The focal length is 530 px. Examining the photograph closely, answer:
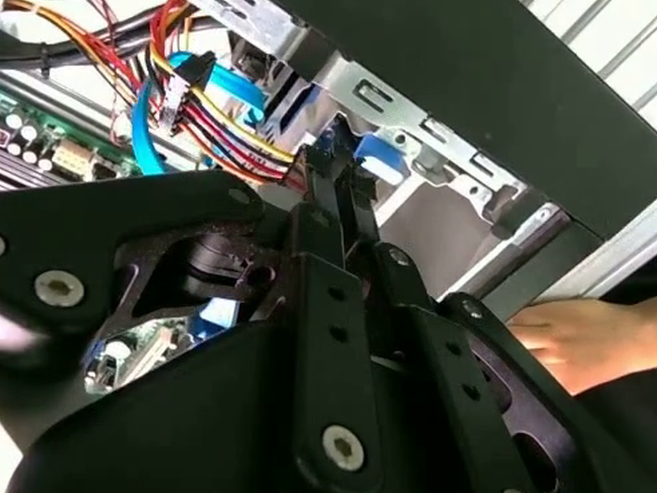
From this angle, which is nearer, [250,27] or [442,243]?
[250,27]

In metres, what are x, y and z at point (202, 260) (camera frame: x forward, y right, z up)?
(0.107, -0.026, -0.003)

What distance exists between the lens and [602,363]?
0.46 m

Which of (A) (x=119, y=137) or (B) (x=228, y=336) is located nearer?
(B) (x=228, y=336)

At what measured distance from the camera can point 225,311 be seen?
211 mm

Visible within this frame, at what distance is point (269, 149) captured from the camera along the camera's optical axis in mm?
154

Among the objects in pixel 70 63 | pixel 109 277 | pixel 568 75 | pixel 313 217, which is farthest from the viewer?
pixel 70 63

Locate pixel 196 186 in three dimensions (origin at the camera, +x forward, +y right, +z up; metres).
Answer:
(0.104, -0.027, 0.012)

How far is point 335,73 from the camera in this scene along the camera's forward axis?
145 mm

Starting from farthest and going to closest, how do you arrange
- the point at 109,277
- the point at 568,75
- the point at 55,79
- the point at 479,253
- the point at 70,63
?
the point at 55,79 → the point at 70,63 → the point at 479,253 → the point at 568,75 → the point at 109,277

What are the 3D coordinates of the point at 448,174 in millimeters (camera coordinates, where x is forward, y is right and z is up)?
(185, 41, 25)

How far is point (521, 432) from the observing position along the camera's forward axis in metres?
0.11

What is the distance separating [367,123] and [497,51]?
0.146 ft

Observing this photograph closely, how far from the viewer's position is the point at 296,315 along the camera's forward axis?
8.4cm

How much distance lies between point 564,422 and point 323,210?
0.214 ft

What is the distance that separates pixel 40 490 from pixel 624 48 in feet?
1.27

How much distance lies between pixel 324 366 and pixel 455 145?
109mm

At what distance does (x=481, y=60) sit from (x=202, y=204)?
89 millimetres

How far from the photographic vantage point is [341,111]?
6.92 inches

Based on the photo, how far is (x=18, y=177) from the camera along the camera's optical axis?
30.5cm

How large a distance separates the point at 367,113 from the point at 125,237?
9.1 cm

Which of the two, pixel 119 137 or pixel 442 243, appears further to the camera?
pixel 119 137

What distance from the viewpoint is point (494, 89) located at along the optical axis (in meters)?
0.15
